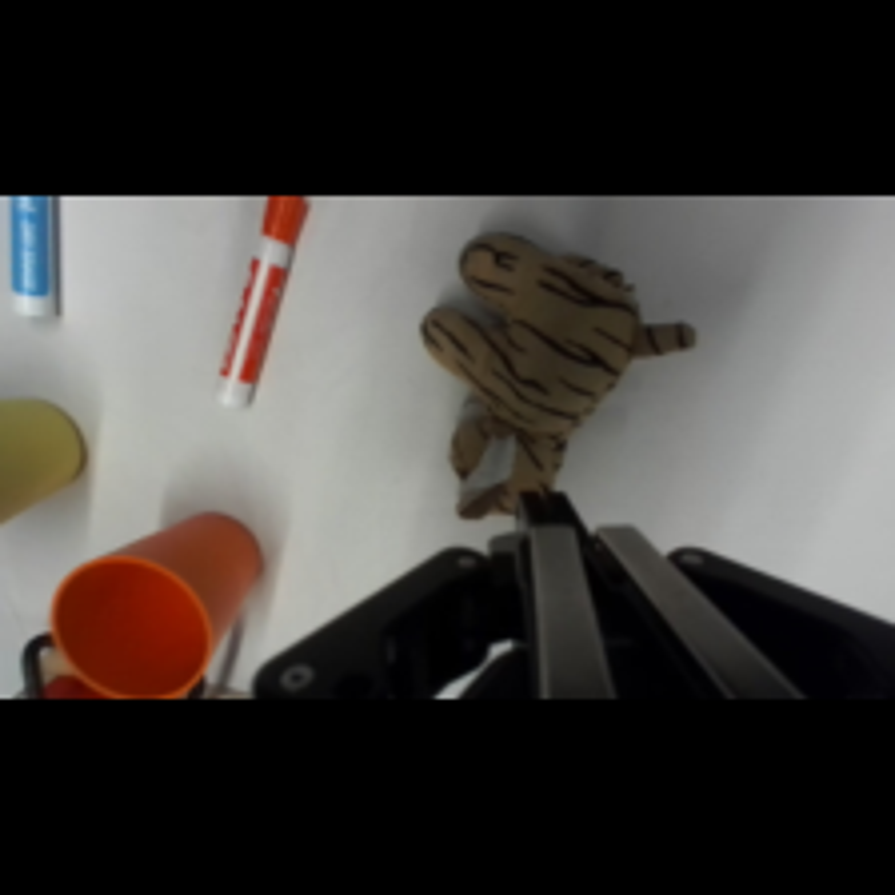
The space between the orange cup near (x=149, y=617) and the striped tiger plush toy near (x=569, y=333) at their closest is 12.9 cm.
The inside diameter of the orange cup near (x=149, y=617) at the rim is 7.4 cm.
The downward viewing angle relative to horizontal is 77°.
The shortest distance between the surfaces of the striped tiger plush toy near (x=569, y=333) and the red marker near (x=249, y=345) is 8.1 cm.
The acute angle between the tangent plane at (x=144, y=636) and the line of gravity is 9°.
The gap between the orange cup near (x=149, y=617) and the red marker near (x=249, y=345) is 6.8 cm.
